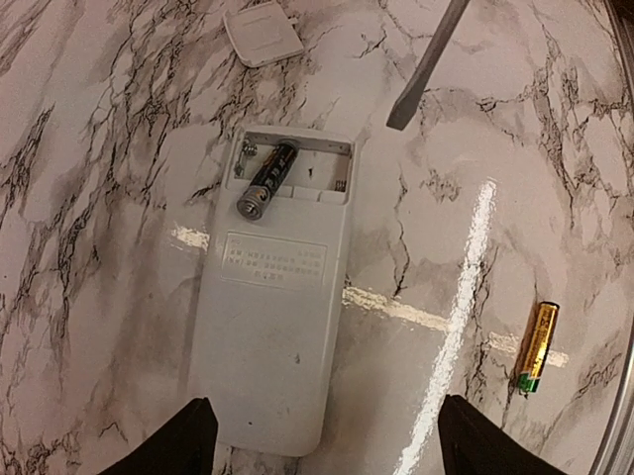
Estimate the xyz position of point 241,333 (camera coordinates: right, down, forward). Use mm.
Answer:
(-30, 32, 115)

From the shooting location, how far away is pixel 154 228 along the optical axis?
5.53 inches

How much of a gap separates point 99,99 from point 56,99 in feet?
0.136

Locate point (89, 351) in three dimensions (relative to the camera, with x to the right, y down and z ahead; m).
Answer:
(-0.113, 0.052, 0.129)

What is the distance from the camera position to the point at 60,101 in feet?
0.506

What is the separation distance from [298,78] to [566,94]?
168mm

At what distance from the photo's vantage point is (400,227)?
14.2 centimetres

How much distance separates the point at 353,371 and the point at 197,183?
10.7 centimetres

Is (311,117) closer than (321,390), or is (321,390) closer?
(321,390)

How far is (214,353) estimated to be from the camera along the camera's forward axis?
0.375 feet

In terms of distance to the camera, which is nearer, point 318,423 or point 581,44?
point 318,423

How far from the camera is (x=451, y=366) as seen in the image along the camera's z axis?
5.17 inches

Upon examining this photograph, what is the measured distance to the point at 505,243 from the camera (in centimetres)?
14.2

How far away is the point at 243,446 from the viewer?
4.24 inches

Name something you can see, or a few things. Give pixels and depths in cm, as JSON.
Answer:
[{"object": "coppery-gold battery", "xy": [535, 346], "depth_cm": 12.6}, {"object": "white remote control", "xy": [272, 328], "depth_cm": 11.6}]

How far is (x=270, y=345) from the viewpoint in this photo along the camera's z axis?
0.376ft

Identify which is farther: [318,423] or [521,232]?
[521,232]

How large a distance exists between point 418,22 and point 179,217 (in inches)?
6.86
